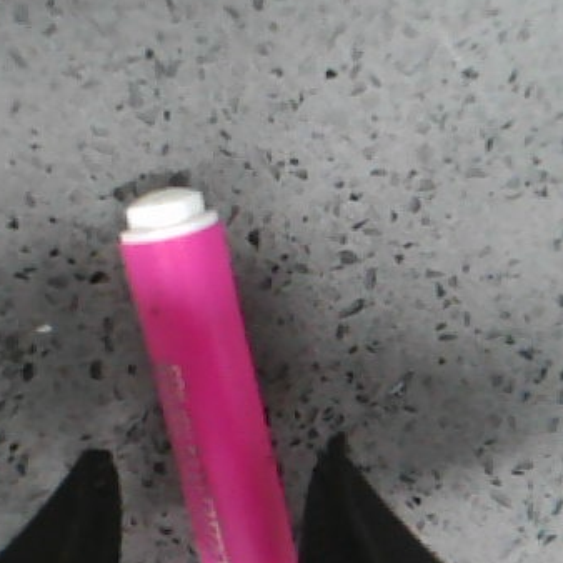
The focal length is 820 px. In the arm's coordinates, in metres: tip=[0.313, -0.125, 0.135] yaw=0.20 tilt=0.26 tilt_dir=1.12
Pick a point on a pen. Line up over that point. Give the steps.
Pen: pixel (194, 395)
Where the gripper would land: (205, 486)
Offset right in the picture ≈ -0.002 m
Offset up in the picture ≈ 0.014 m
Picture right, in the arm's axes = (cos(yaw), sin(yaw)) = (cos(0.20), sin(0.20)) = (0.980, 0.199)
Picture up, in the arm's axes = (-sin(yaw), cos(yaw)) = (-0.199, 0.980)
Move = offset right · picture right + offset up · picture up = -0.002 · (0.980, 0.199) + 0.014 · (-0.199, 0.980) = (-0.005, 0.013) m
New position = tip + move = (0.313, -0.125) + (-0.005, 0.013) = (0.308, -0.112) m
Distance to move = √((-0.005)² + 0.013²) = 0.014 m
Already lined up (within 0.02 m)? 0.014 < 0.02, so yes
